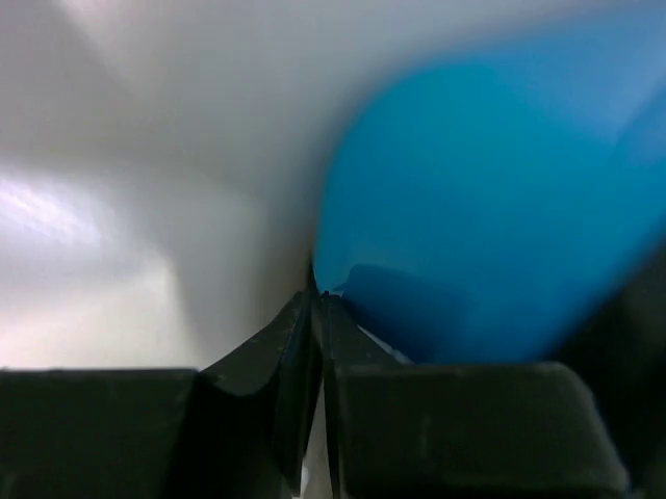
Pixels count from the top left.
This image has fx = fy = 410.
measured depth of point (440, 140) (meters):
0.136
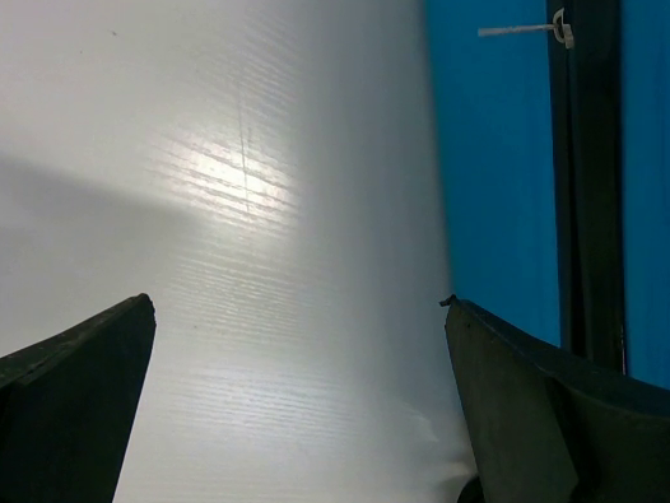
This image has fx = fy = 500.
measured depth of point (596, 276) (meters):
0.210
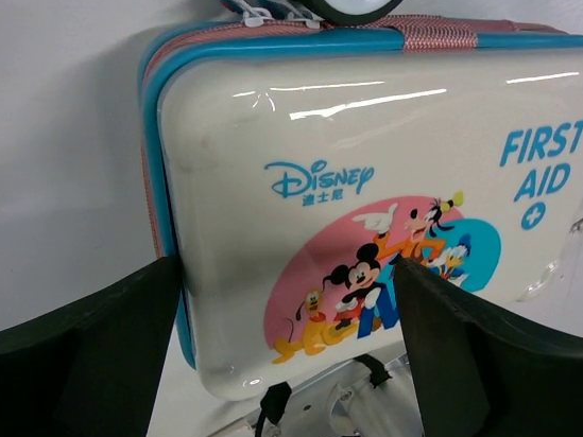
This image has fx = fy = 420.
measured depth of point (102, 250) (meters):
0.203
